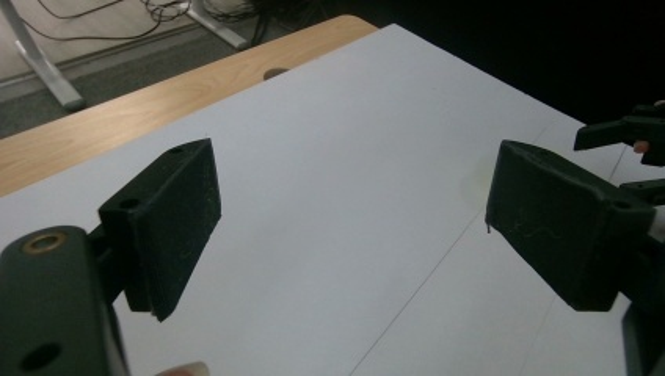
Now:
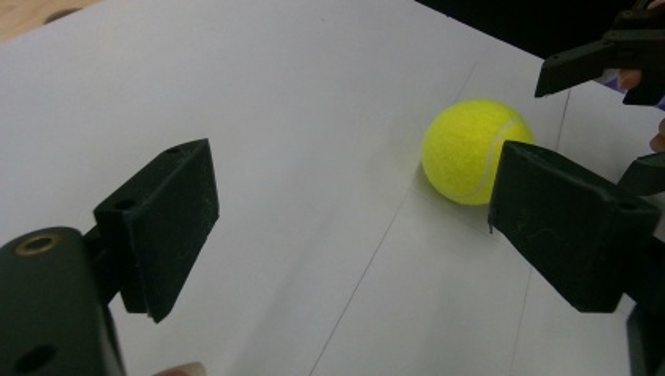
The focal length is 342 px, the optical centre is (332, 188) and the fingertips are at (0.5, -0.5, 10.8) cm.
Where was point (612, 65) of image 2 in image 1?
[629, 136]
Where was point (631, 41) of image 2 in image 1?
[638, 123]
